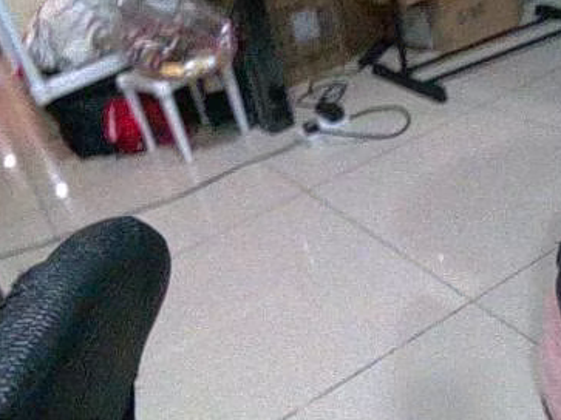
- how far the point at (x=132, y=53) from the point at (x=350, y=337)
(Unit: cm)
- Going straight from the point at (x=132, y=53) to the point at (x=350, y=337) covers 100.6 cm.
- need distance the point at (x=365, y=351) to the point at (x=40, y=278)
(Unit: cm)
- Straight-line distance, the point at (x=365, y=351) to the point at (x=40, y=278): 98.7 cm.
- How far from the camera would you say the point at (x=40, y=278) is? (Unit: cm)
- Looking through the camera, the point at (x=40, y=278) is about 7.5 cm away.
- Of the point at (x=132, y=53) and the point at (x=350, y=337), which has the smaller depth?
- Of the point at (x=350, y=337) and the point at (x=132, y=53), the one nearer the lens is the point at (x=350, y=337).
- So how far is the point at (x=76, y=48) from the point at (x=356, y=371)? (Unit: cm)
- Going straight from the point at (x=76, y=48) to the point at (x=356, y=371) covers 135.4 cm.
